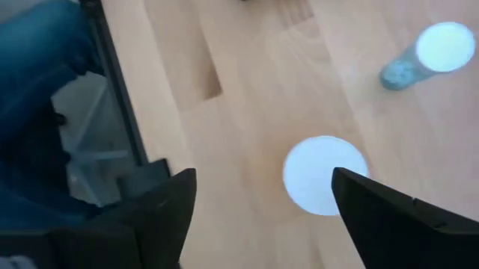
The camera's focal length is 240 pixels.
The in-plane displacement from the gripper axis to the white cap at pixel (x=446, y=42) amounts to 9.6 centimetres right and 5.8 centimetres up.
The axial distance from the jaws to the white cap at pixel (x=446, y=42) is 3.8 centimetres.
